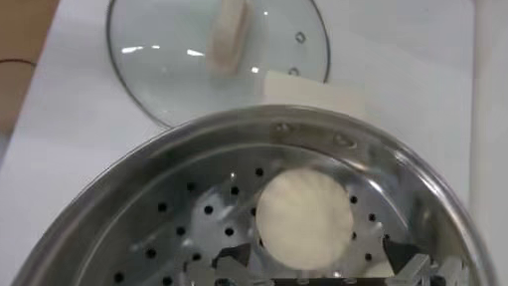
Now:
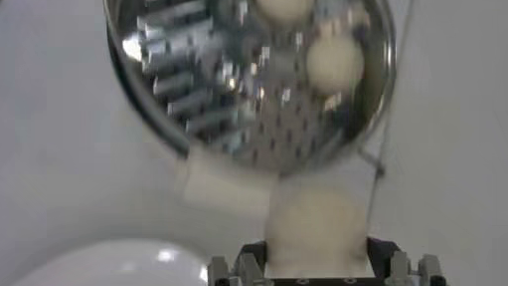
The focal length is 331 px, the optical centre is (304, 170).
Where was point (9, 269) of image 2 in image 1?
out of view
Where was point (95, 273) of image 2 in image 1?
out of view
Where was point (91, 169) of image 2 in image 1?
out of view
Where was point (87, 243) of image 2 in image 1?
out of view
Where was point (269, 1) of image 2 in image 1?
[285, 259]
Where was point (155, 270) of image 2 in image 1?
out of view
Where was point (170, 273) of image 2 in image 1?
out of view
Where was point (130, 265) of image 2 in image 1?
out of view
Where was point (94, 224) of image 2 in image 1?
out of view
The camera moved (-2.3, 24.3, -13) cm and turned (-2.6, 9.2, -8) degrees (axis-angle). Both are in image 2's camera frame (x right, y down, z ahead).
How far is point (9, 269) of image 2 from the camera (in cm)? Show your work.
Same point in image 1: out of view, so can't triangulate
Depth ~ 37.8 cm
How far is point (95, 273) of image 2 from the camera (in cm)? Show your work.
Same point in image 1: out of view, so can't triangulate
Depth ~ 40.4 cm
